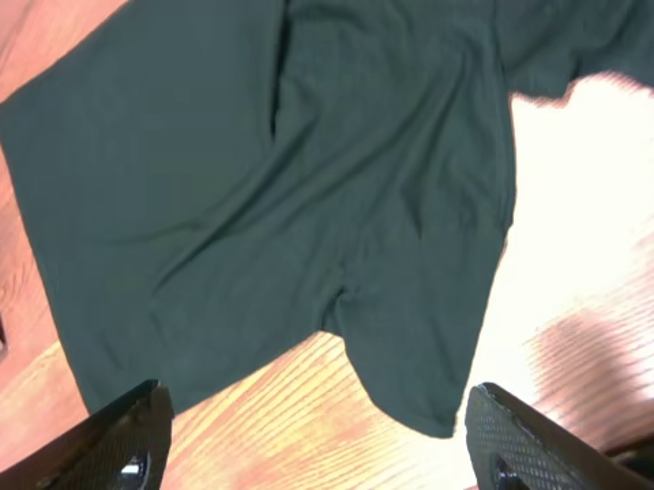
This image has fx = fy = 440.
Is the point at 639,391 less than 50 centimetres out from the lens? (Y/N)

Y

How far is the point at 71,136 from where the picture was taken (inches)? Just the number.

21.6

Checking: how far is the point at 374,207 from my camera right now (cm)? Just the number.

38.4

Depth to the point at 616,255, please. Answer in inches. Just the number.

12.2

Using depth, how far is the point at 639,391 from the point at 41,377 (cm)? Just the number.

70.1

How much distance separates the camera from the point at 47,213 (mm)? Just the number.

583

